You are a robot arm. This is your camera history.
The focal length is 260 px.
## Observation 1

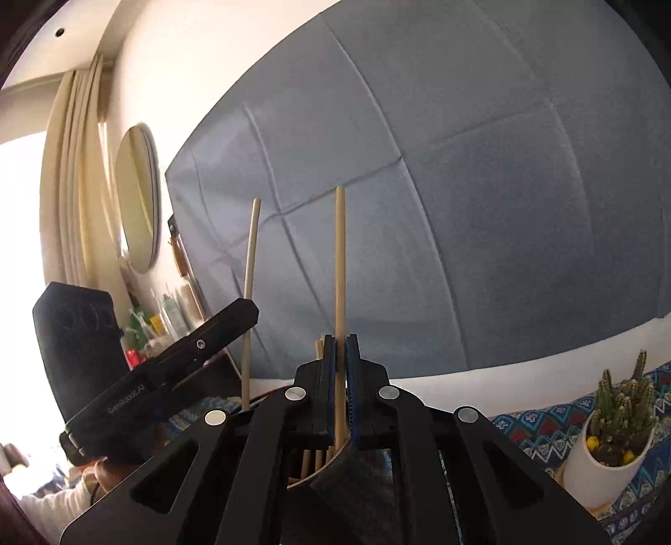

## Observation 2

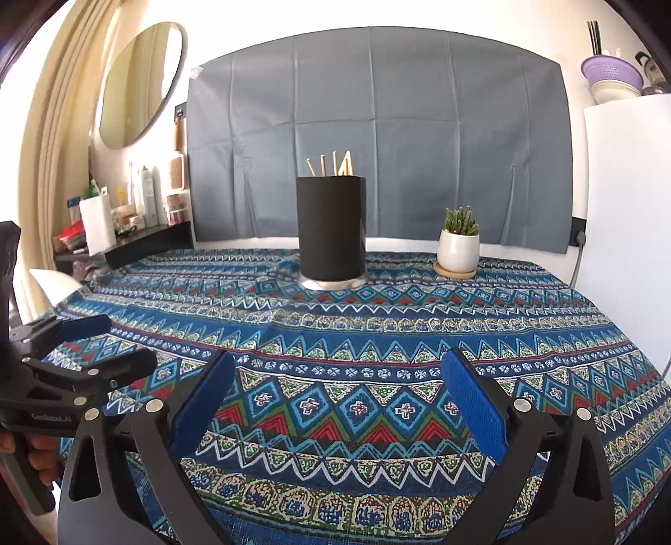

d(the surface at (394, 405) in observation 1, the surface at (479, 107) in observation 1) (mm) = 313
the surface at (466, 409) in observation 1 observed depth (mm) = 67
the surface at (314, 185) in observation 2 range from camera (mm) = 338
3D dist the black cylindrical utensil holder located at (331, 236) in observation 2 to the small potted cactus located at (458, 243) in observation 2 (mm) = 214
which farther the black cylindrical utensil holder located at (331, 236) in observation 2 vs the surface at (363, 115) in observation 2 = surface at (363, 115) in observation 2
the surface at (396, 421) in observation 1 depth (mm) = 70
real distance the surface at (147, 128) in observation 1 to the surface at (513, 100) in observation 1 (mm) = 984
